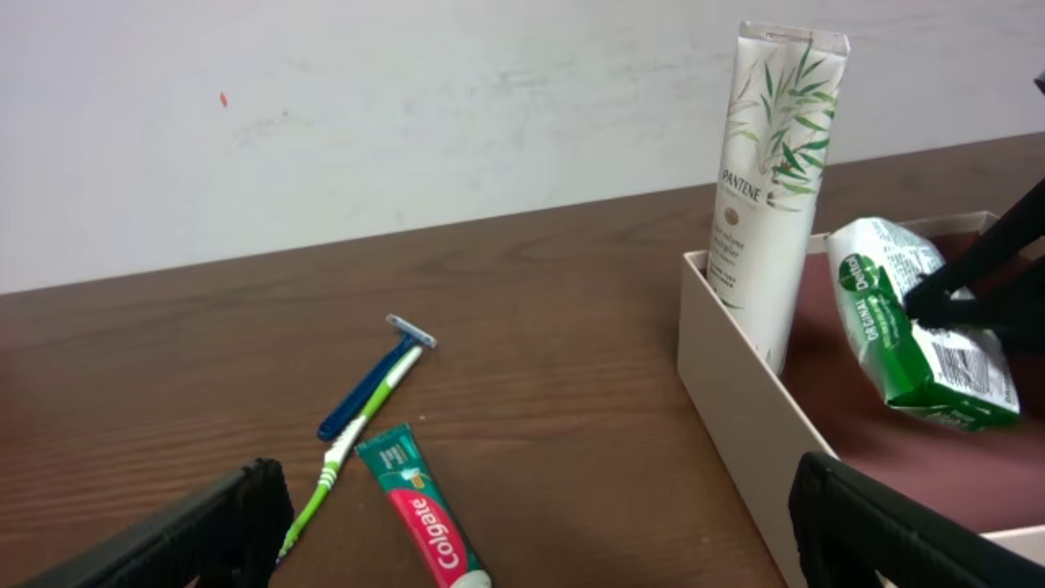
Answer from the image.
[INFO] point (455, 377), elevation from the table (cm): 0.0
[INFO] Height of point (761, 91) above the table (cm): 18.9
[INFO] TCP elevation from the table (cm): 16.9
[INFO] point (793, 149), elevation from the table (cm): 16.9
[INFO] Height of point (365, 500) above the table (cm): 0.0
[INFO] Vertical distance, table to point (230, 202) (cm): 6.6
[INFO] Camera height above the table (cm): 24.8
